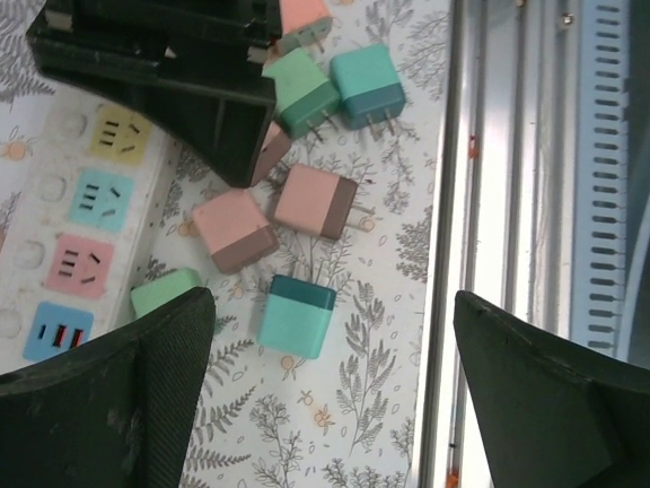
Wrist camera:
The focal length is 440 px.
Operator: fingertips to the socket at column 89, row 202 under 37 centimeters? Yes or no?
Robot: yes
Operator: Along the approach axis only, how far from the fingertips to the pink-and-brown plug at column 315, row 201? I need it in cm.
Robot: 11.7
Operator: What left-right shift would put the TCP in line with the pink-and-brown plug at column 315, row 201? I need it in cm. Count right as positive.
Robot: -1.1
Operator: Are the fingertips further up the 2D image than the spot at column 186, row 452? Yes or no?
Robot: yes
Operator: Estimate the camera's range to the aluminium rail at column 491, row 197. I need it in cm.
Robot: 31.4
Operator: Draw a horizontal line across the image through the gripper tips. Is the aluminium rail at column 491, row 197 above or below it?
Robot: above
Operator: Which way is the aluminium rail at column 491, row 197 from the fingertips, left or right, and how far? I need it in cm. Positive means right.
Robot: +11.3
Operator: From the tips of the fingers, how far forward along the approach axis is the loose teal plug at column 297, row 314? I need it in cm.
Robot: 5.8
